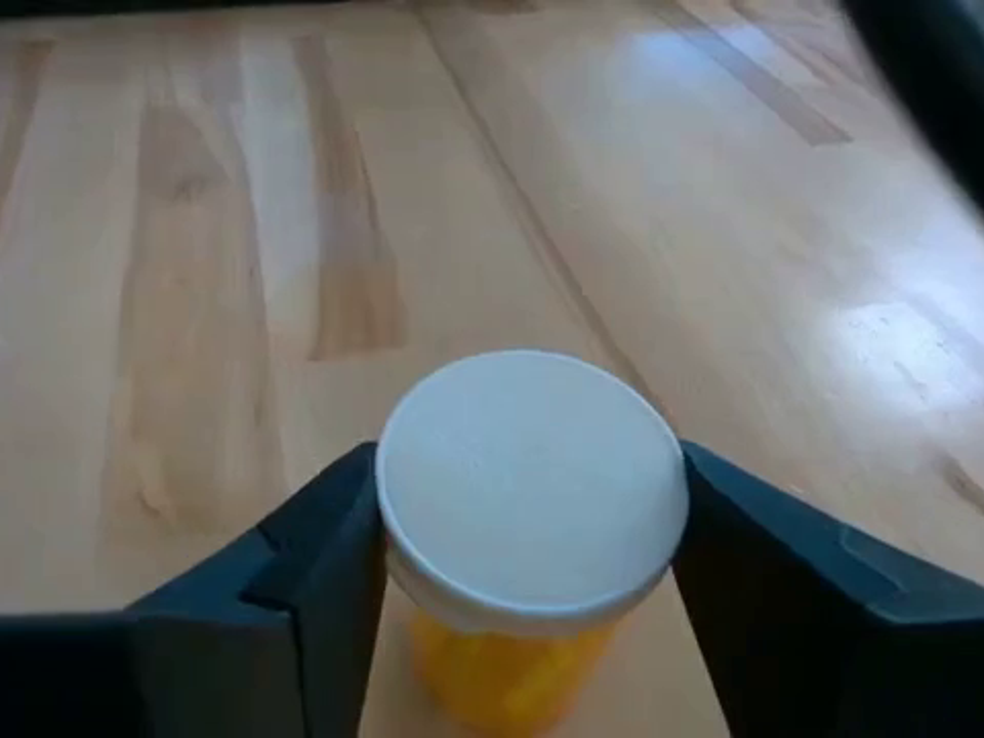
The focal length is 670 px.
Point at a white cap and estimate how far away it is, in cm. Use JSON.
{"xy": [527, 460], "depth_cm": 9.1}
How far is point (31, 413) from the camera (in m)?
0.179
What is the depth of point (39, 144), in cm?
27.1
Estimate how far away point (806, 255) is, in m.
0.242
